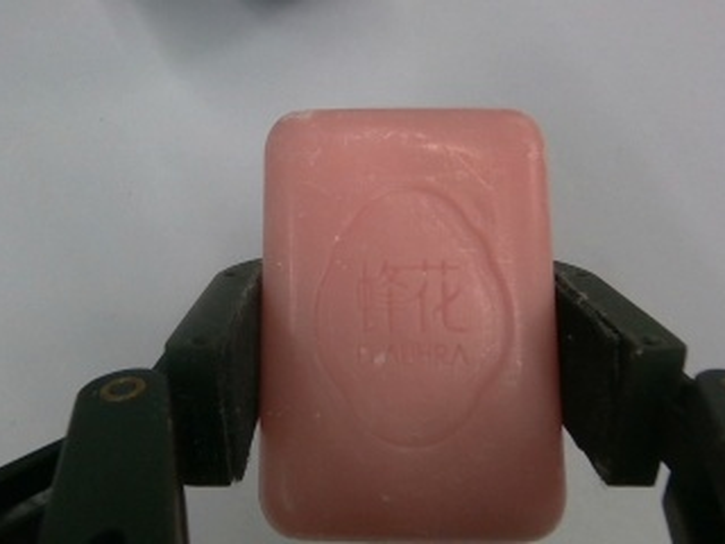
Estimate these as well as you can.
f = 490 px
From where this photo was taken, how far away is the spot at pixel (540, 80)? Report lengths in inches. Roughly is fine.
About 7 inches
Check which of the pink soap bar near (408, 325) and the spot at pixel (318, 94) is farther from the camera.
The spot at pixel (318, 94)
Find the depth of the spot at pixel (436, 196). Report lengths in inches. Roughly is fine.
About 3 inches
